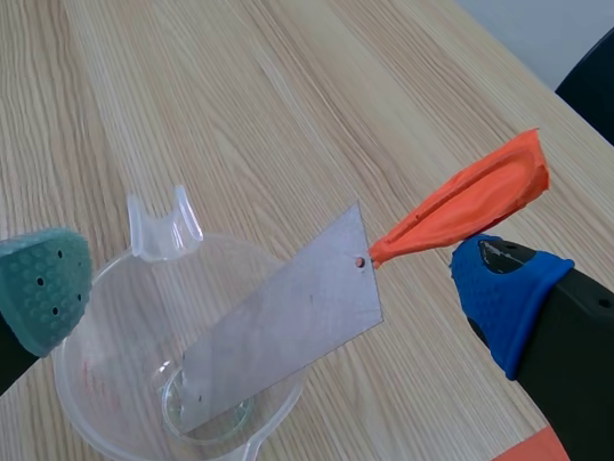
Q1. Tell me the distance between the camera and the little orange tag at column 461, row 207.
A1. 4.3 inches

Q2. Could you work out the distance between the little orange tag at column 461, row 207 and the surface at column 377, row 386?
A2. 6.6 inches

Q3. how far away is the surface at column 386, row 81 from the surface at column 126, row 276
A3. 12.0 inches

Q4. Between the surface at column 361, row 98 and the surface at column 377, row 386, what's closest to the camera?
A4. The surface at column 377, row 386

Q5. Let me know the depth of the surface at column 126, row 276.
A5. 7.3 inches

